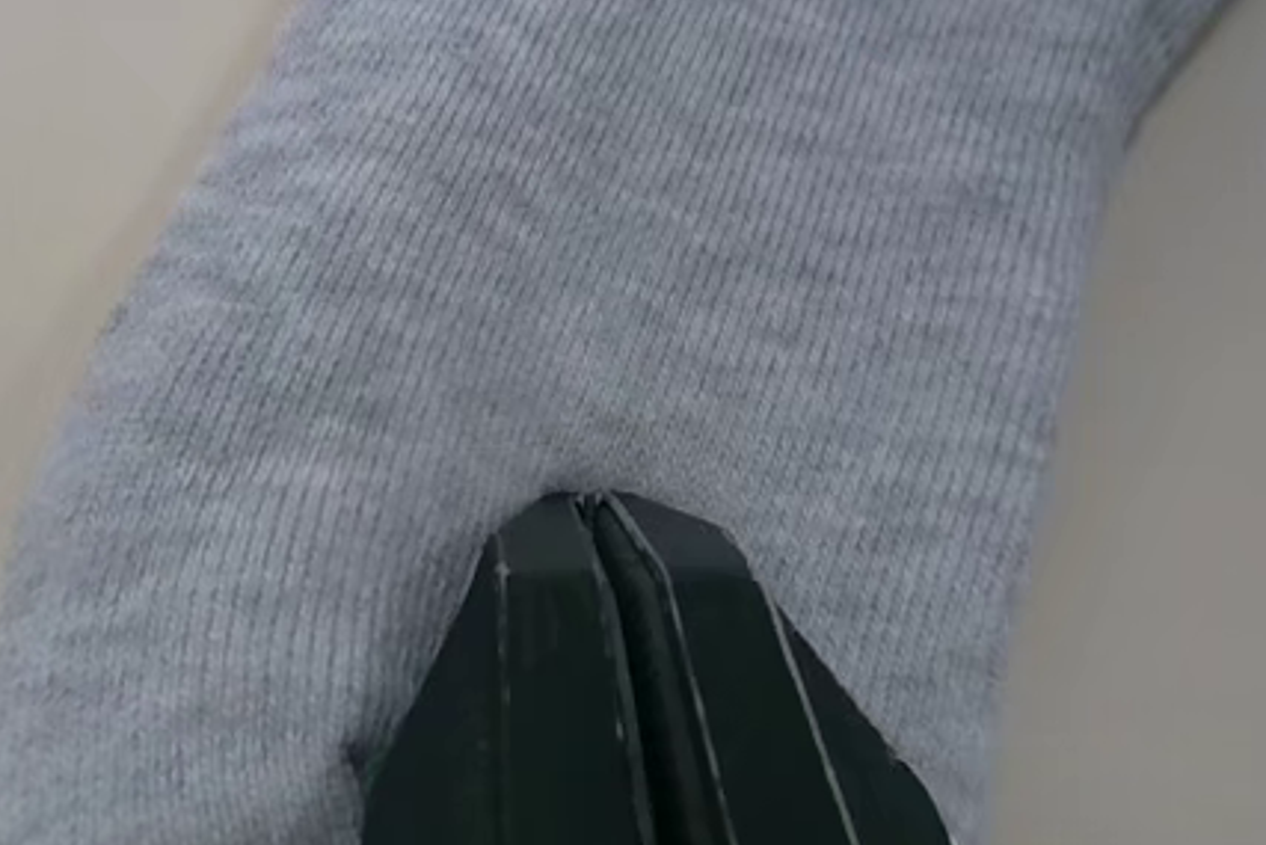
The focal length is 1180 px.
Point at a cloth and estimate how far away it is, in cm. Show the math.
Position in the image: (671, 155)
Edges: (146, 266), (1018, 576)
Size in the image = √((1018 − 146)² + (576 − 266)²) = 925 px
True size ≈ 7.2 cm
Distance from the camera = focal length × true size / size in the image = 1180 × 7.2 / 925 = 9.2 cm
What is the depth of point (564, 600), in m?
0.07
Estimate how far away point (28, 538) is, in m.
0.09
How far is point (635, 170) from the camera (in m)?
0.10
